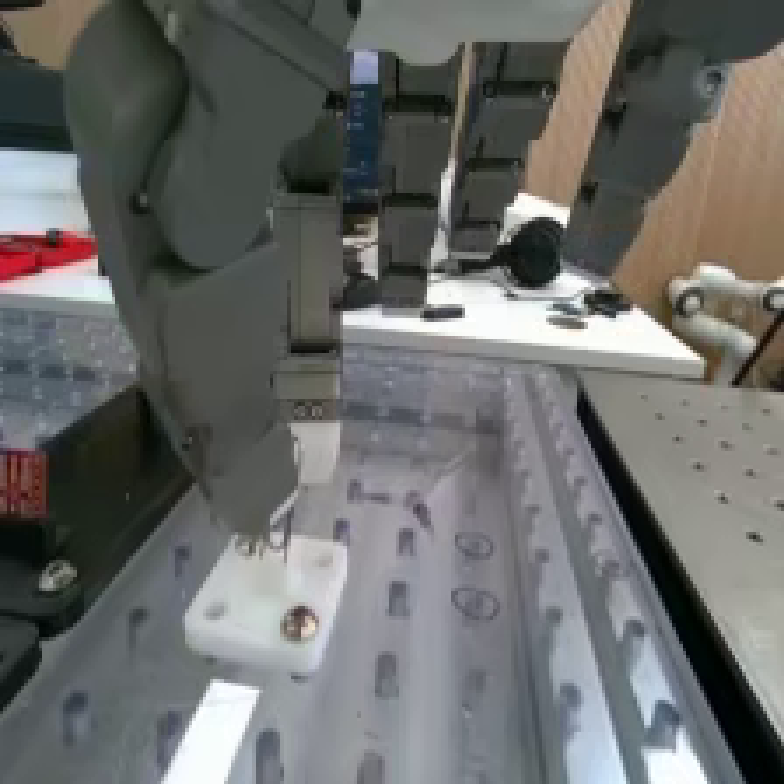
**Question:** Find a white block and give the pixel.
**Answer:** (264, 610)

